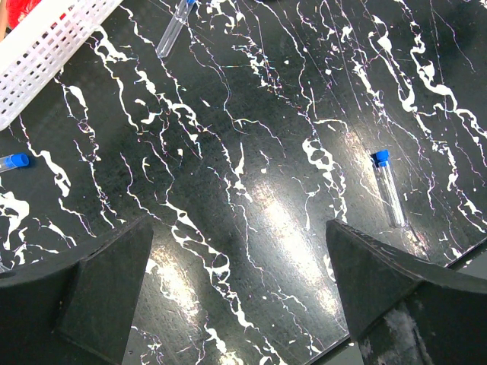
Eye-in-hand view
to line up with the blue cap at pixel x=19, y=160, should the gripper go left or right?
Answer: left
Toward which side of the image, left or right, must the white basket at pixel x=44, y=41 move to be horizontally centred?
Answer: right
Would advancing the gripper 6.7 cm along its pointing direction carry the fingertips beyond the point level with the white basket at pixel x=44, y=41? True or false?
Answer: false
